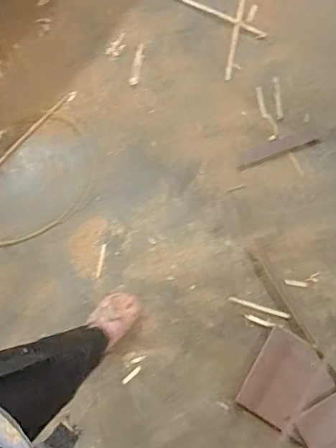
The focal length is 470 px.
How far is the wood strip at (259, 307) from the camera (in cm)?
122.0
